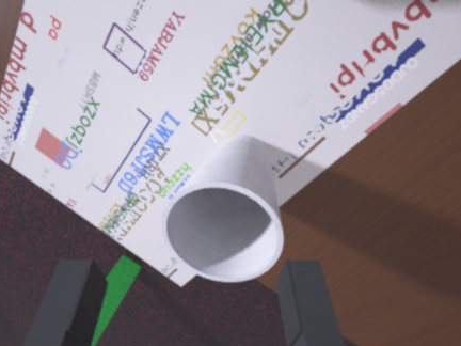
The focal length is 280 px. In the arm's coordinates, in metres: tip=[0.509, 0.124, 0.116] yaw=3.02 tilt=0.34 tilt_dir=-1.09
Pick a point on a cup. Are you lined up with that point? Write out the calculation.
Cup: pixel (227, 217)
Going straight down, the gripper lands at: (235, 153)
Error right in the image: about 0.002 m
Error up in the image: about -0.033 m
Image right, in the arm's axes = (cos(yaw), sin(yaw)) = (cos(3.02), sin(3.02)) = (-0.993, 0.121)
Image up, in the arm's axes = (-sin(yaw), cos(yaw)) = (-0.121, -0.993)
Move = error right * image right + error up * image up = 0.002 * (-0.993, 0.121) + (-0.033) * (-0.121, -0.993) = (0.002, 0.033) m
Goal = tip + move = (0.509, 0.124) + (0.002, 0.033) = (0.511, 0.157) m
Distance to move = sqrt(0.002^2 + 0.033^2) = 0.033 m
Lined up (within 0.02 m)? 0.033 >= 0.02, so no
